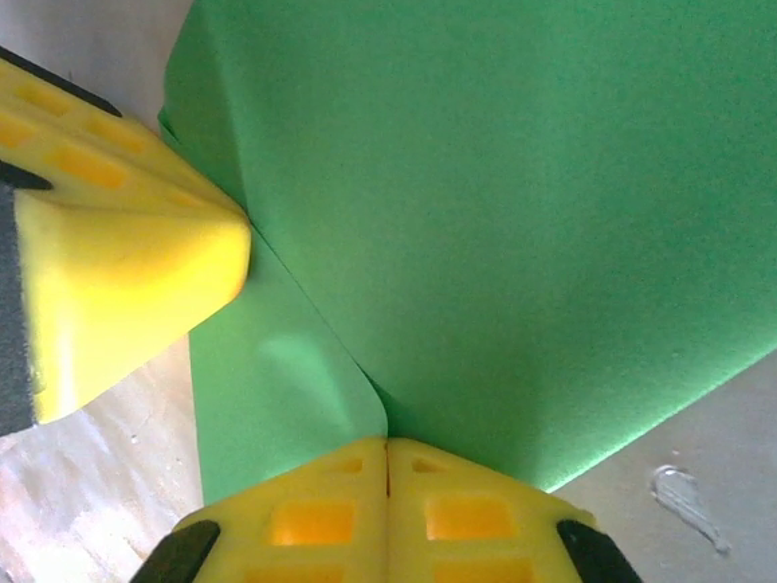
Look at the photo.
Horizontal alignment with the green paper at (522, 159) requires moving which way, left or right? Confirmed: right.
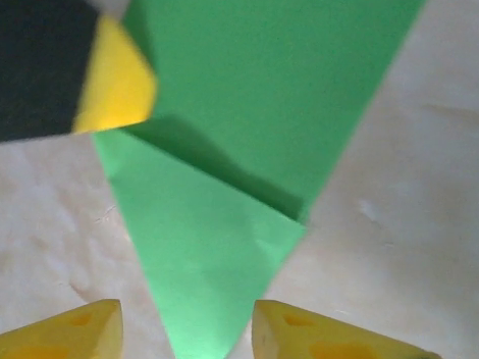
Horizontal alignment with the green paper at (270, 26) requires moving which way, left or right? Confirmed: right.
